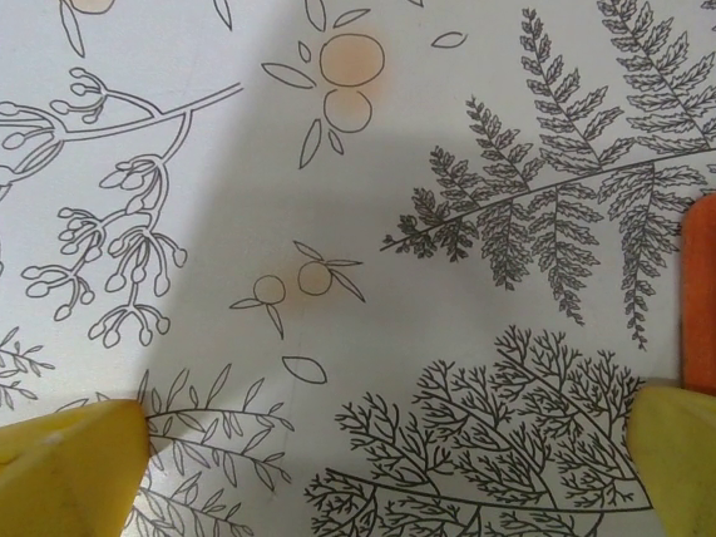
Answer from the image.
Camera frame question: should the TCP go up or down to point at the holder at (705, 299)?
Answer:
up
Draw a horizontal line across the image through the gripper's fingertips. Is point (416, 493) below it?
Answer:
yes
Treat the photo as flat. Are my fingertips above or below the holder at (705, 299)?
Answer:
below
